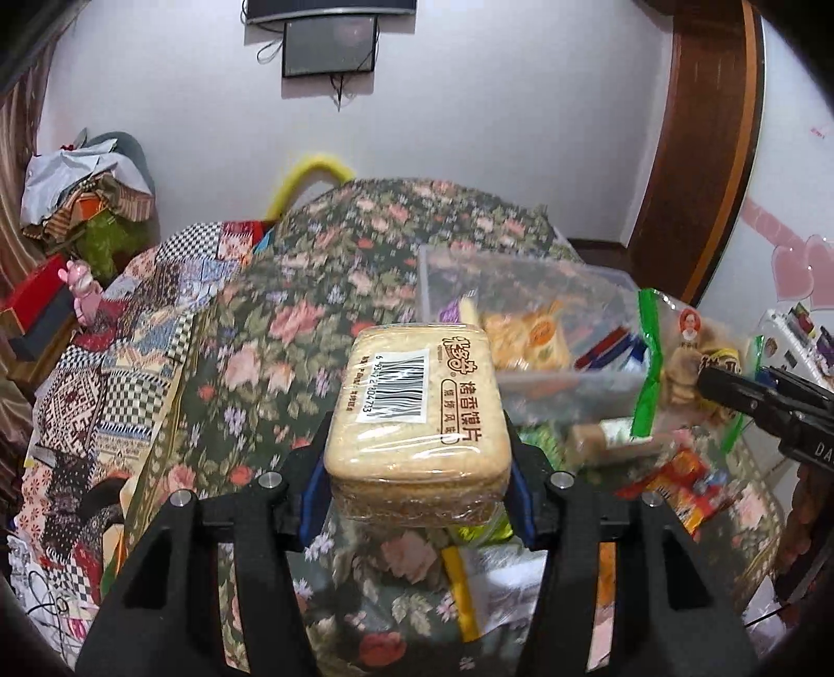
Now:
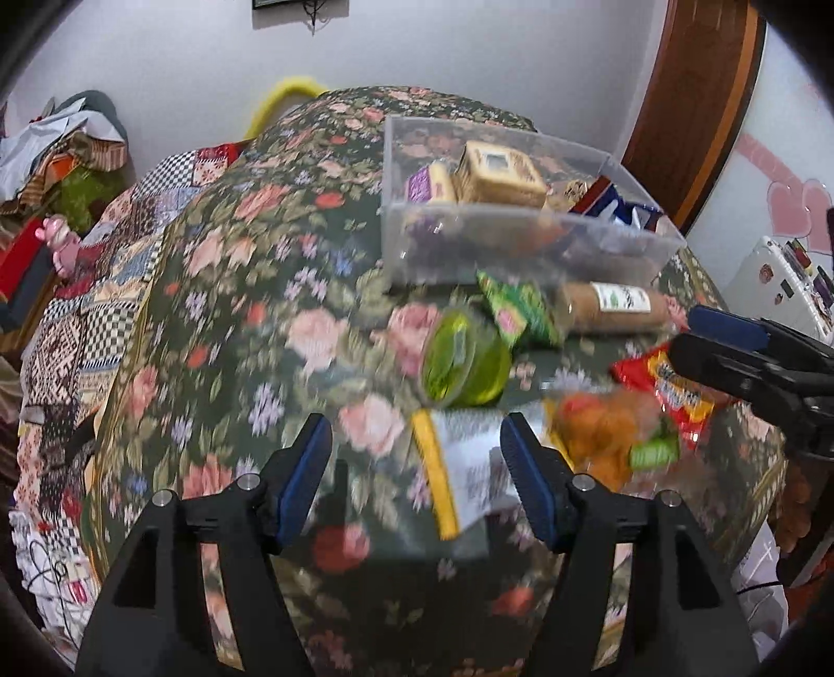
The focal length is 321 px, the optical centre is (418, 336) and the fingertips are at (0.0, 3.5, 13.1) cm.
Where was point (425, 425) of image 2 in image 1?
[454, 560]
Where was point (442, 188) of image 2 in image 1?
[472, 328]
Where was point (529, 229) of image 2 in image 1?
[551, 382]
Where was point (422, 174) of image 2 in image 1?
[453, 312]
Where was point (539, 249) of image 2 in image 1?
[558, 390]
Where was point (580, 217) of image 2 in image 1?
[596, 372]
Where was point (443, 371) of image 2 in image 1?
[470, 524]
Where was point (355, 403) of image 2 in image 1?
[395, 537]
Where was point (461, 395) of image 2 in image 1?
[485, 540]
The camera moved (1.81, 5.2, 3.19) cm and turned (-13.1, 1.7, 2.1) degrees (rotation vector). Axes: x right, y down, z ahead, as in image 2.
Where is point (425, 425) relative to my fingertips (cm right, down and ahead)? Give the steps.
Same point in image 1: (454, 560)
Lens distortion: too large to triangulate
Estimated depth ≈ 16.0 cm
Right of the camera ≈ 0.4 cm
Down from the camera ≈ 4.6 cm
Offset = (right, down, depth) - fingertips = (0.4, 4.6, 16.0) - (0.0, 3.5, 13.1) = (0.4, 1.1, 2.9) cm
Between the fingers? no
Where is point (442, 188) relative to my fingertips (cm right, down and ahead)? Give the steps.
Same point in image 1: (472, 328)
Lens distortion: too large to triangulate
Estimated depth ≈ 22.3 cm
Right of the camera ≈ 1.8 cm
Down from the camera ≈ -11.2 cm
Offset = (right, down, depth) - fingertips = (1.8, -11.2, 22.3) - (0.0, 3.5, 13.1) = (1.8, -14.7, 9.2) cm
Between the fingers? no
